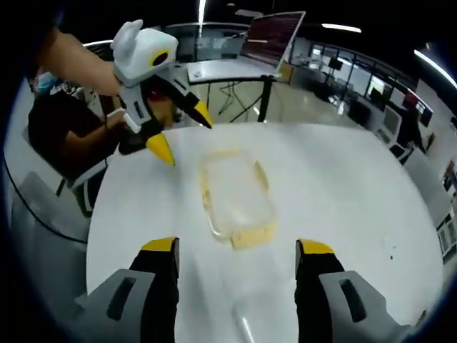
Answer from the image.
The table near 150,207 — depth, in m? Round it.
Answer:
0.22 m, roughly.
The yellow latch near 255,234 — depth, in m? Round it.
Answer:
0.21 m, roughly.
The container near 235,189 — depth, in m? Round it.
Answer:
0.26 m, roughly.
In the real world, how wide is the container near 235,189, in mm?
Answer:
About 116 mm.
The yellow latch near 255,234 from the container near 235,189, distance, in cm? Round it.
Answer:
I'd say 9 cm.
